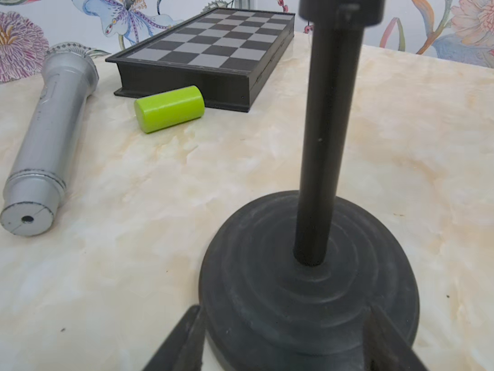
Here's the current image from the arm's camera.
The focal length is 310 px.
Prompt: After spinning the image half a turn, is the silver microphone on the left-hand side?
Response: no

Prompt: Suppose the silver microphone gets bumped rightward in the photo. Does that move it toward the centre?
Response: yes

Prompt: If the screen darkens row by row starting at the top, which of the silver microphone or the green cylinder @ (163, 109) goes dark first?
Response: the green cylinder

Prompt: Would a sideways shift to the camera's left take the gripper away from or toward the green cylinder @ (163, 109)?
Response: toward

